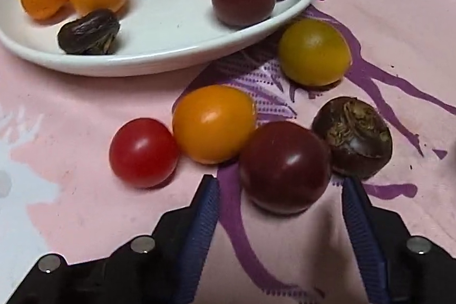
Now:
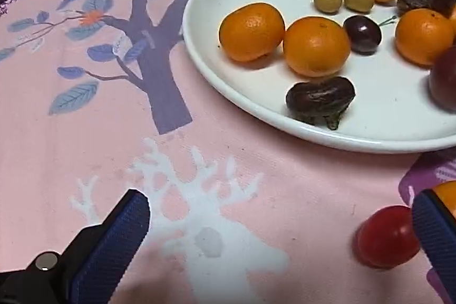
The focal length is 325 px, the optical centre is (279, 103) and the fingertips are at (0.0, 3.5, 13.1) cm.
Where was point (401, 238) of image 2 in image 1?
[145, 150]
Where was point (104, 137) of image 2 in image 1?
out of view
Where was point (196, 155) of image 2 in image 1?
out of view
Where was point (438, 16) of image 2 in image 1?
out of view
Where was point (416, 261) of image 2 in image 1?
[181, 179]
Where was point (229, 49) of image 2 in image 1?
[29, 10]
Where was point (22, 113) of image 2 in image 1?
out of view
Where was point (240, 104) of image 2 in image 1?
[21, 54]
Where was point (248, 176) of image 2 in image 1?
[33, 118]
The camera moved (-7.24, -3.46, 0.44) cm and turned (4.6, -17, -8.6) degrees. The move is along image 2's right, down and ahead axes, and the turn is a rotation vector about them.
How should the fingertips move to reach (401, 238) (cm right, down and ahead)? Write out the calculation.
In image 1: (145, 150)
Lens distortion: too large to triangulate
Depth ≈ 12.4 cm
Right of the camera ≈ 5.2 cm
Down from the camera ≈ 5.8 cm
From the fingertips = (right, down, depth) − fingertips = (5.2, 5.8, 12.4) − (0.0, 3.5, 13.1) = (5.2, 2.3, -0.7) cm
Would the fingertips close on that exact spot? no
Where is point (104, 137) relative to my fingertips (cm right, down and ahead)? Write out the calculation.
In image 1: out of view, so can't triangulate
Depth ≈ 18.2 cm
Right of the camera ≈ -11.0 cm
Down from the camera ≈ 2.1 cm
From the fingertips = (right, down, depth) − fingertips = (-11.0, 2.1, 18.2) − (0.0, 3.5, 13.1) = (-11.0, -1.4, 5.1) cm
Would the fingertips close on that exact spot? no
